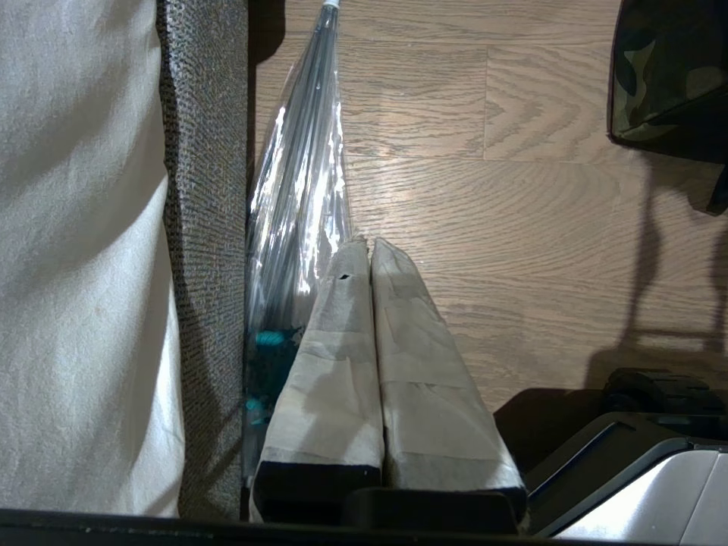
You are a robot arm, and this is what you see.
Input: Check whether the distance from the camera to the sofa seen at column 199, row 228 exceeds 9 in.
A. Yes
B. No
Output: A
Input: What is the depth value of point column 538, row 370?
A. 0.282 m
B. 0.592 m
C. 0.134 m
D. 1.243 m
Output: B
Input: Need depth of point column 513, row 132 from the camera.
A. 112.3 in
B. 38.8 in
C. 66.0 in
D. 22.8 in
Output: D
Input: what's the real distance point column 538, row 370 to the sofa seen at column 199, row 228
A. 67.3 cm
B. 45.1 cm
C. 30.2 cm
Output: B
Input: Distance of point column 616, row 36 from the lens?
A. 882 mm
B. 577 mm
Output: B
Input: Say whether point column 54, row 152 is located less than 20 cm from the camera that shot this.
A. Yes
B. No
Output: A
